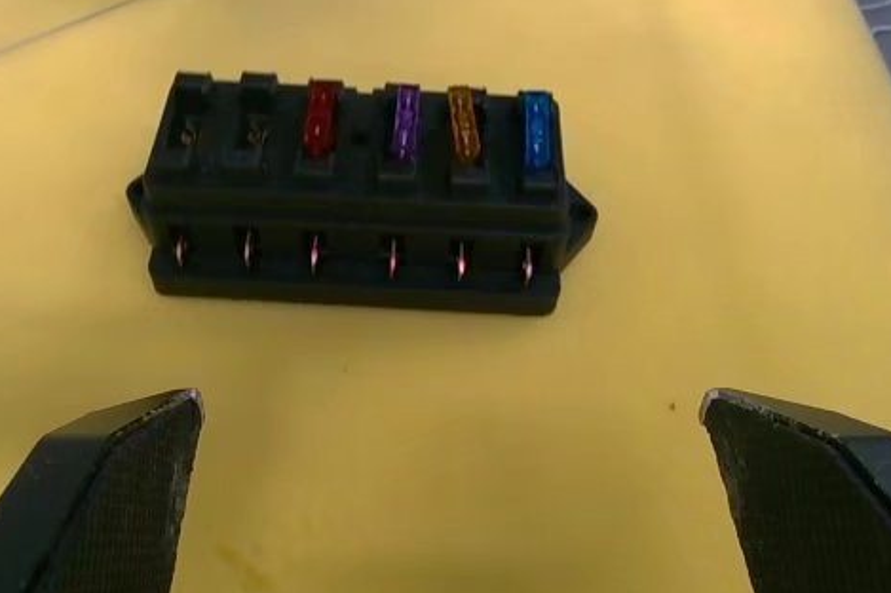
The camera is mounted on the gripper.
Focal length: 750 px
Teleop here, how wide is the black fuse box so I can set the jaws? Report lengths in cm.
4.7
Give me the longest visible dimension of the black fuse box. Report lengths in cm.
10.3
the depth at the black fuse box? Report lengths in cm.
15.8
